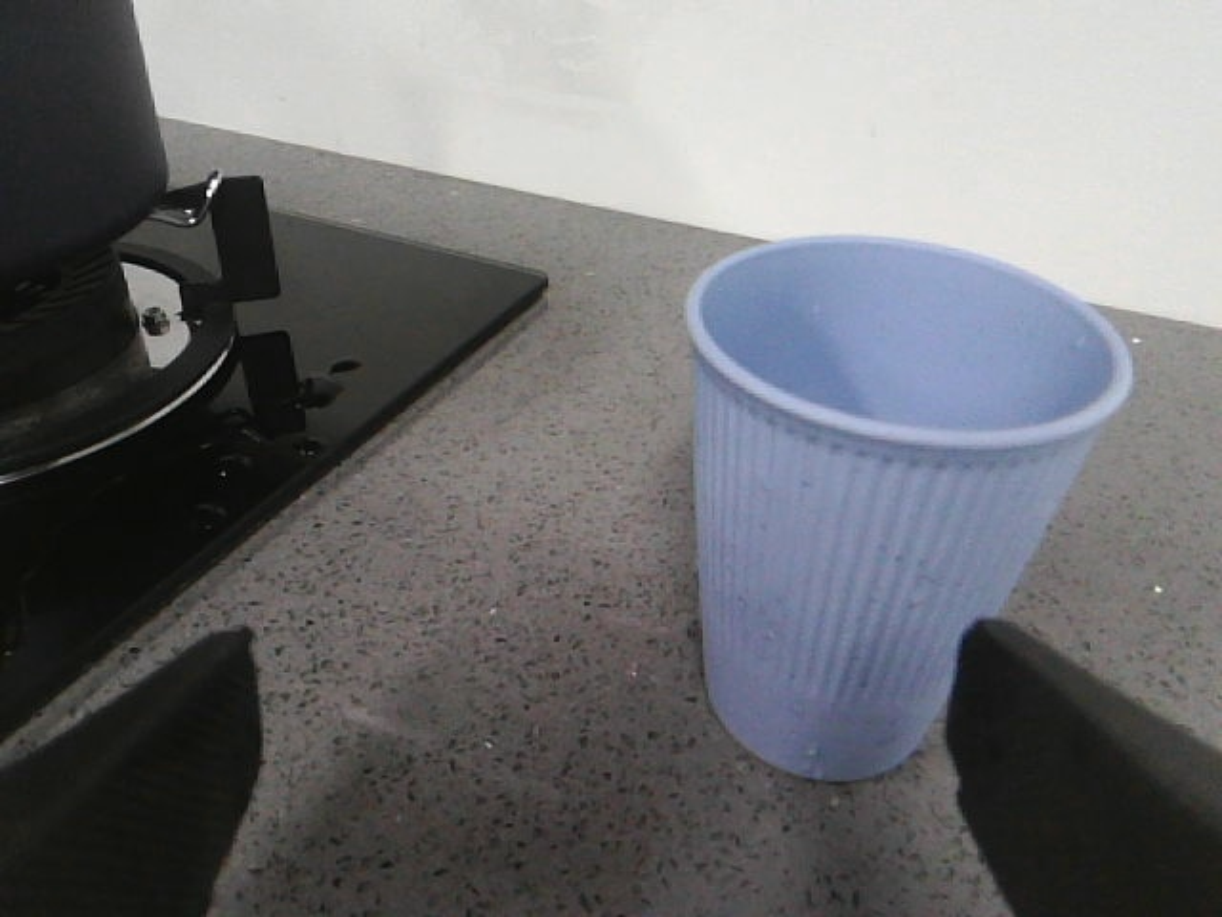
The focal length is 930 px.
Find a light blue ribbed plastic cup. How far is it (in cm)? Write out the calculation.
Position in the image: (905, 400)
Edge pixels: (706, 684), (963, 252)
Size in the image = sqrt((963 - 706)^2 + (684 - 252)^2) = 503 px
True size: about 11.7 cm
Depth = focal length * true size / size in the image = 930 * 11.7 / 503 = 21.6 cm
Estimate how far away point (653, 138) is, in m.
0.478
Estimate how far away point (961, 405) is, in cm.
21.2
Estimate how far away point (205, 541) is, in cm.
26.9
